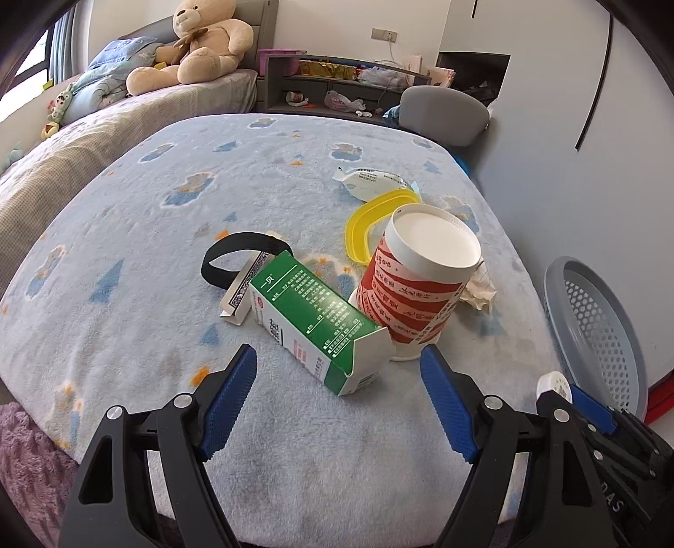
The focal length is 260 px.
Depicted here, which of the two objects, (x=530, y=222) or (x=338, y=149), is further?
(x=530, y=222)

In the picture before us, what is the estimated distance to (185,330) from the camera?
15.4 centimetres

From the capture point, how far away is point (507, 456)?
0.156 ft

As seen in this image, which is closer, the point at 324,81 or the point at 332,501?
the point at 332,501

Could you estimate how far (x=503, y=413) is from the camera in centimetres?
6.4

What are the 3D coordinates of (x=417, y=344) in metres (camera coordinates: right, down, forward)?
(0.049, 0.035, 0.154)

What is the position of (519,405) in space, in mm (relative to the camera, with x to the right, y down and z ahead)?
(138, 90, 147)

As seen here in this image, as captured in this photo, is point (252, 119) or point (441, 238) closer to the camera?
point (441, 238)

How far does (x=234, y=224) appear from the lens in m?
0.229

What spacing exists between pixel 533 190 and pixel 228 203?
77.6cm

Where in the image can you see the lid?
(553, 384)

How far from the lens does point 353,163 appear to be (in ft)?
1.149

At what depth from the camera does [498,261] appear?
0.832 feet

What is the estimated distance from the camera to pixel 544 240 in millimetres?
525

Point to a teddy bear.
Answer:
(198, 47)

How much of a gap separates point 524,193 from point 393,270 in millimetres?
765

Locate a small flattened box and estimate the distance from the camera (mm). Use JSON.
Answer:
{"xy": [239, 295], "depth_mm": 164}

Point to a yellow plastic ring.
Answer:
(371, 223)

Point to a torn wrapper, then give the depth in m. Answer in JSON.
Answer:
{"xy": [371, 184], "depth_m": 0.262}

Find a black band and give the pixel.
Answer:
[235,261]

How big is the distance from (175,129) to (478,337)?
681 millimetres

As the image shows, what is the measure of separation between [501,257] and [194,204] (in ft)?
1.159

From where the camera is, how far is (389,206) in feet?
0.734
